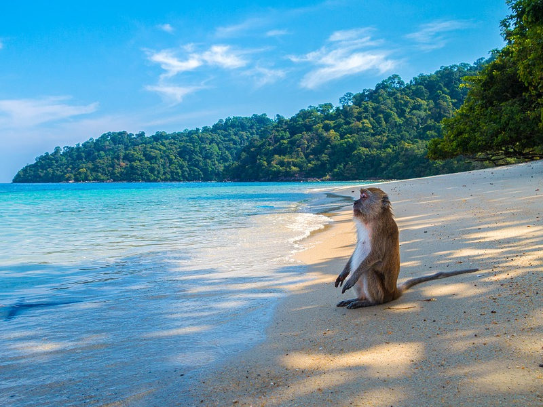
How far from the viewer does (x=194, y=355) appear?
10.3ft

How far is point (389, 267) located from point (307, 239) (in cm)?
556

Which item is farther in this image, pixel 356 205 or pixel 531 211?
pixel 531 211

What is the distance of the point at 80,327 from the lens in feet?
13.4

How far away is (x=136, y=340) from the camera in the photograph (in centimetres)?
359

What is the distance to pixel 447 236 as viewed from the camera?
6477 millimetres

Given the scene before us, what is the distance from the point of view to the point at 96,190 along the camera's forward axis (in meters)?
71.6

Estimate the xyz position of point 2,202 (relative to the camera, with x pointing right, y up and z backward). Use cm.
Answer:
(-2352, 9, -3625)

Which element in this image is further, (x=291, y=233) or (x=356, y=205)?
(x=291, y=233)

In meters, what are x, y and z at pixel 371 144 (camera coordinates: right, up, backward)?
(19.26, 11.30, -79.81)

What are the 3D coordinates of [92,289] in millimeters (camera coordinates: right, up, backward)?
(-2462, -1182, -5711)

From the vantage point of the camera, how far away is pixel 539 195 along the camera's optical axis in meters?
9.45

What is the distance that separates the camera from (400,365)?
8.27ft

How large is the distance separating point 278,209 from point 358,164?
61397 millimetres

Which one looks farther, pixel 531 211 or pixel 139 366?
pixel 531 211

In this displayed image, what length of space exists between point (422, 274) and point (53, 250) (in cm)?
823

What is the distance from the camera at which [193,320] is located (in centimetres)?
408

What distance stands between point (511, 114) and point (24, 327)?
54.9 ft

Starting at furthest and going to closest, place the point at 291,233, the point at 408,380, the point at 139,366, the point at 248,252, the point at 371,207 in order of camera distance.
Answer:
1. the point at 291,233
2. the point at 248,252
3. the point at 371,207
4. the point at 139,366
5. the point at 408,380

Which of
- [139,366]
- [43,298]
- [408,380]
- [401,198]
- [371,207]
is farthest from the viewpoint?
[401,198]

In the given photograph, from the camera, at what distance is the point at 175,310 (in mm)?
4508

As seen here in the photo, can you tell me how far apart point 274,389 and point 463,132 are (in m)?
18.4

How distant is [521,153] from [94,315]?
18569mm
